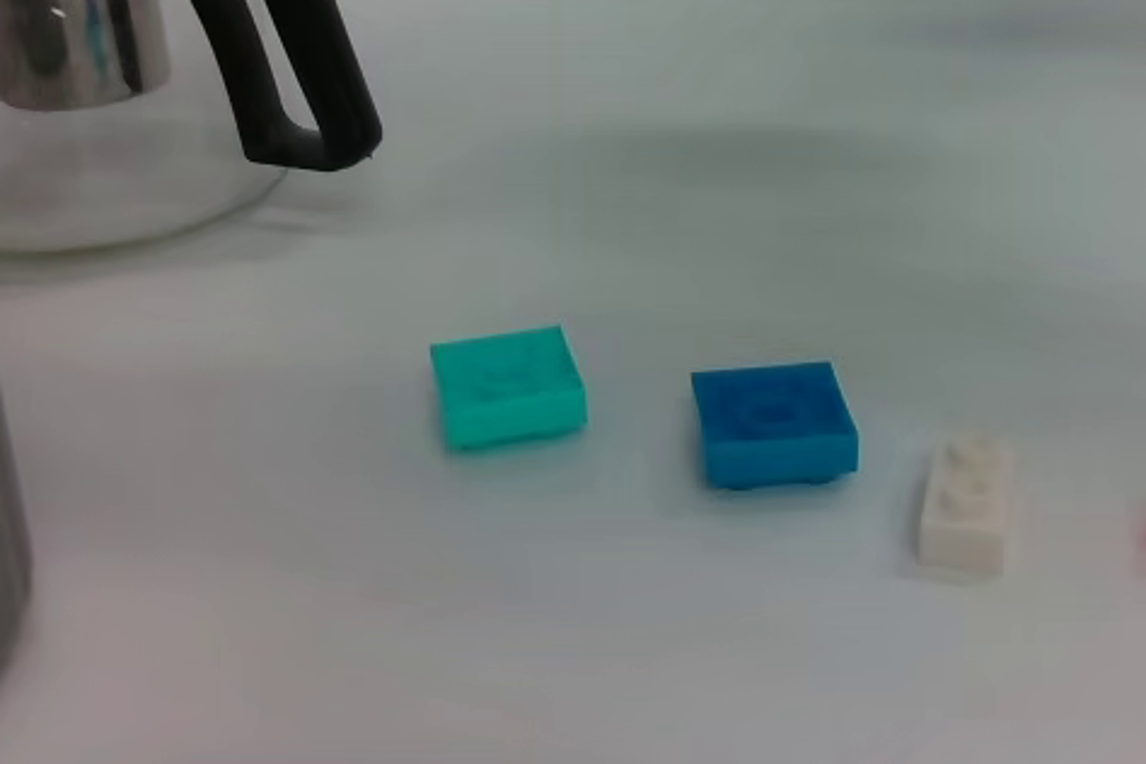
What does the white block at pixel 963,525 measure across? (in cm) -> Around 1.5 centimeters, I'd say.
